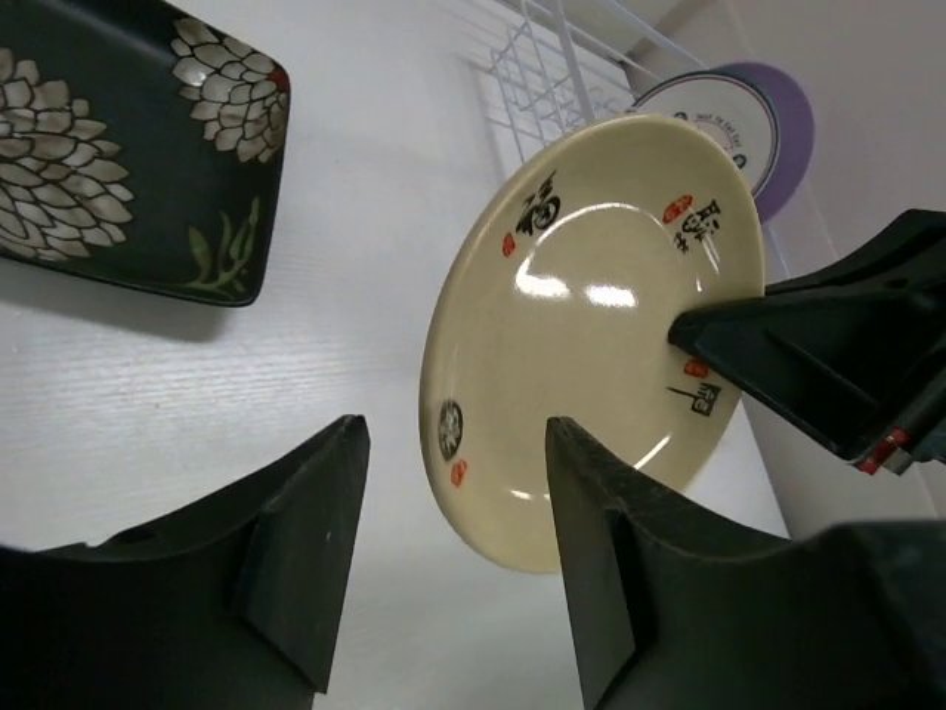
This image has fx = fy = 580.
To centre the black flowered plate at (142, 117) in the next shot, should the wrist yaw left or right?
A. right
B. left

B. left

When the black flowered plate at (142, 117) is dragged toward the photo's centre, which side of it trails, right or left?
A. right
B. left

B. left

